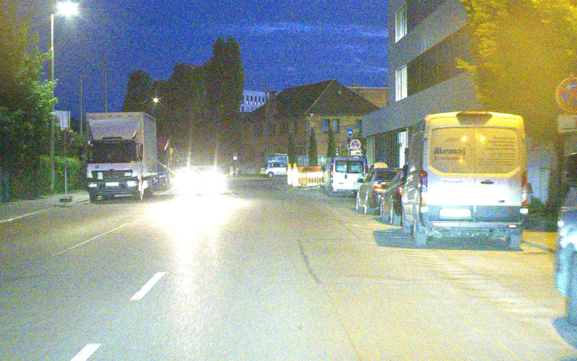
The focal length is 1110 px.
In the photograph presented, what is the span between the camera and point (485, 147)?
65.5 feet

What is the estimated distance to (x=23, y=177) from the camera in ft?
154

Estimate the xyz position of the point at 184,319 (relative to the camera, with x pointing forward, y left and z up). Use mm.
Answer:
(10737, 1005, -1338)

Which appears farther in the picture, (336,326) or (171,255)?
(171,255)

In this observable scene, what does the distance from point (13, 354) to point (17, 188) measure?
38.3 meters

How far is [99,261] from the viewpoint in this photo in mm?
17007

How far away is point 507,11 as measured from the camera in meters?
28.1

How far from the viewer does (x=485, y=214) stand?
19957 mm

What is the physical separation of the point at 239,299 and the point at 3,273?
4.74 m

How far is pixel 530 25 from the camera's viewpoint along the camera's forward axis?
27.6m

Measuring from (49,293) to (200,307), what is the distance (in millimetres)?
2126

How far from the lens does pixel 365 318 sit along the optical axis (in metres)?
10.9

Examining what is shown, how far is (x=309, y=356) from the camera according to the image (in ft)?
28.4

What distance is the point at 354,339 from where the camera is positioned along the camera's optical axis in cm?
958

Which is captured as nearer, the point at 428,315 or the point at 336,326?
the point at 336,326

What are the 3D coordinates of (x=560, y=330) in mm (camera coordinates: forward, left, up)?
(10354, -2537, -1392)

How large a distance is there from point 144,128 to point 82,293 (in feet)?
118

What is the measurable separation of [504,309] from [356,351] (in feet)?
11.0

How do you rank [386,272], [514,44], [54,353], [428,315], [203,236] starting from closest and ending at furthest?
[54,353] < [428,315] < [386,272] < [203,236] < [514,44]

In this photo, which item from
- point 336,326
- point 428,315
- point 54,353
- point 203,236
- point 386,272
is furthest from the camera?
point 203,236

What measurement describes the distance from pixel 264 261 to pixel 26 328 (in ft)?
23.3

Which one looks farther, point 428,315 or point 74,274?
point 74,274

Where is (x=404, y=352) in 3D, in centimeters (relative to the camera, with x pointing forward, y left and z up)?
(900, -94, -138)
